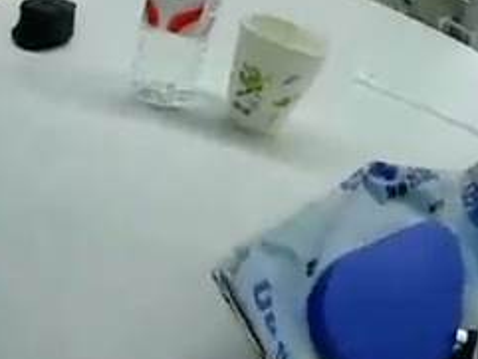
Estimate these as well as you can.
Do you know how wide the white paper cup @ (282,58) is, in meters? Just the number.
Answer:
0.059
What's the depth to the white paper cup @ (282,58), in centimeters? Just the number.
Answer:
29.0
